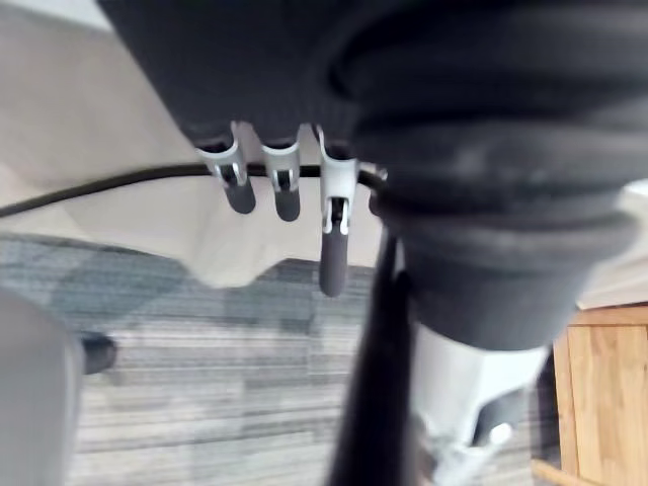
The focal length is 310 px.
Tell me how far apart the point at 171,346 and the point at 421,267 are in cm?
55.4

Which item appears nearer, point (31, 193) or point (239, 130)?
point (239, 130)

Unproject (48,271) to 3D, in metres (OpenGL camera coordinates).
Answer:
(-0.425, -0.029, -0.458)

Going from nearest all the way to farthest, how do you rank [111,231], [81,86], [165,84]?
[165,84], [81,86], [111,231]

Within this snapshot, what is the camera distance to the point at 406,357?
62 millimetres

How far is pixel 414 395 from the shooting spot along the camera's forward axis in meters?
0.071

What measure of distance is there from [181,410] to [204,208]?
47.7 centimetres

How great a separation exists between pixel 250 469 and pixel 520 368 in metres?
0.618

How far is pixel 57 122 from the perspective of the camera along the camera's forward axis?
104 millimetres

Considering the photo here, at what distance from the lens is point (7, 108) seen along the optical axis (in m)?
0.096

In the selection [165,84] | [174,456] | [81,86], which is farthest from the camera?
[174,456]

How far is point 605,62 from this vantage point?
0.114 feet

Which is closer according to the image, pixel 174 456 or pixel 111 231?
pixel 111 231

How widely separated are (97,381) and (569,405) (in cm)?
97.6

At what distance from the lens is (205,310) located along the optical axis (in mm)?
538

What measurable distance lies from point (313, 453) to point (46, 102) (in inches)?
25.69

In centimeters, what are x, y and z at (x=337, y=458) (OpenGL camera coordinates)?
(0.1, -3.8, -5.6)

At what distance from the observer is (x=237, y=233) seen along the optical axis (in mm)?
201

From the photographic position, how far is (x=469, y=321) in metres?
0.061

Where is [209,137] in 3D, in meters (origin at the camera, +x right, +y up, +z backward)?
(-0.031, 0.029, -0.076)

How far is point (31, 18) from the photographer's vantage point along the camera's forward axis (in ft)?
0.241

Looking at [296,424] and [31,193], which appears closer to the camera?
[31,193]

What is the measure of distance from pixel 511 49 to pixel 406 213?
2.7 cm
